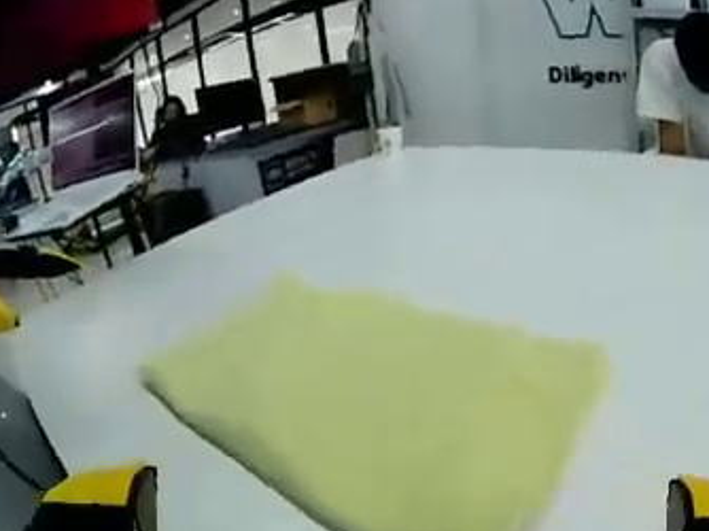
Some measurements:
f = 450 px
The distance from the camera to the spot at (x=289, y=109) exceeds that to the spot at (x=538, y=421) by 8 ft.
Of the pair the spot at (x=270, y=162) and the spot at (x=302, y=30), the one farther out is the spot at (x=302, y=30).
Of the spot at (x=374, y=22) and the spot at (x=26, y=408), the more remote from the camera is the spot at (x=374, y=22).
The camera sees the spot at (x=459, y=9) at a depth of 8 ft.
